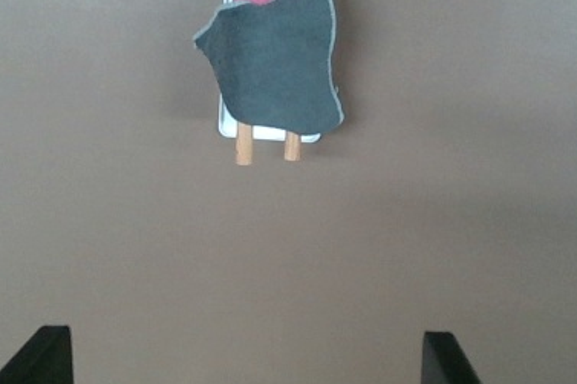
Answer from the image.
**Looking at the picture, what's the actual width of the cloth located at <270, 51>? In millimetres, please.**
100 mm

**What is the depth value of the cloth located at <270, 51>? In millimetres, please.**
486 mm

